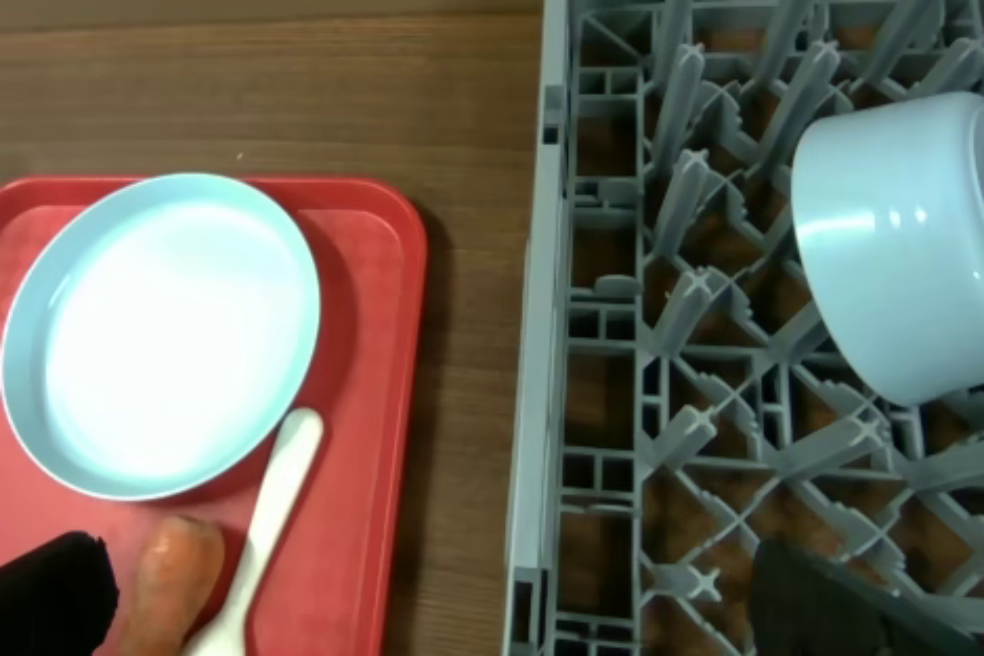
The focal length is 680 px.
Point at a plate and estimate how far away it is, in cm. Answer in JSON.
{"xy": [164, 317], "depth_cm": 38.2}
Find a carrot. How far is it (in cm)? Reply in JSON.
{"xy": [183, 554], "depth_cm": 30.1}
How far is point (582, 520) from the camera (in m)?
0.312
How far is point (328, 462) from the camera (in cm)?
34.1
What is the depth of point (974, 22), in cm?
34.4
